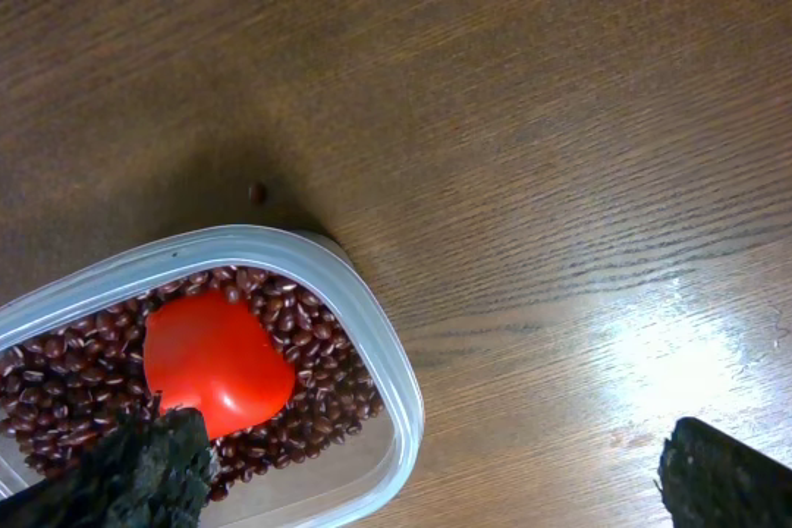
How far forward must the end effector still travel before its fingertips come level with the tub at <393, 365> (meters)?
0.056 m
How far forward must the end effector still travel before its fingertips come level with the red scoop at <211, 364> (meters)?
0.066 m
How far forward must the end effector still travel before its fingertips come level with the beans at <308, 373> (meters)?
0.082 m
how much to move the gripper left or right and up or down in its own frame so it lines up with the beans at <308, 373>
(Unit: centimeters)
Left by 5.4 cm and down by 4.8 cm
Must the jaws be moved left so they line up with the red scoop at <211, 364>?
Yes
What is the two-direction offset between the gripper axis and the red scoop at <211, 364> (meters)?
Left by 0.082 m and down by 0.032 m
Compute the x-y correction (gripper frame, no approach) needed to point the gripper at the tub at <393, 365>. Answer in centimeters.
Left by 1.6 cm and down by 2.5 cm
